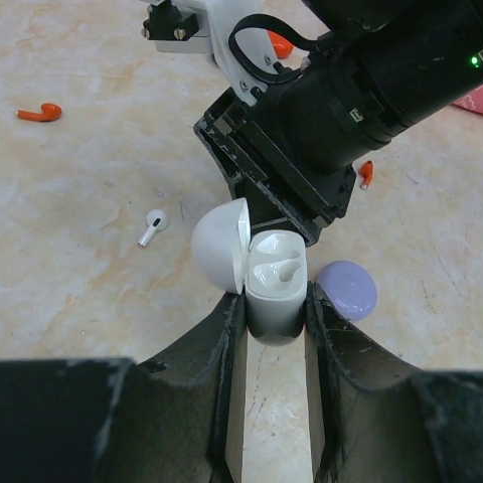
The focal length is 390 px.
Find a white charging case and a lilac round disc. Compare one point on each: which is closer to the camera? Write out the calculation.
White charging case: at (265, 267), depth ≈ 12.8 cm
Lilac round disc: at (347, 284), depth ≈ 30.1 cm
Comparison: 12.8 < 30.1
Closer: white charging case
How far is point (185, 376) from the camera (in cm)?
6.7
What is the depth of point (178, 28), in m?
0.200
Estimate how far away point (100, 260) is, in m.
0.272
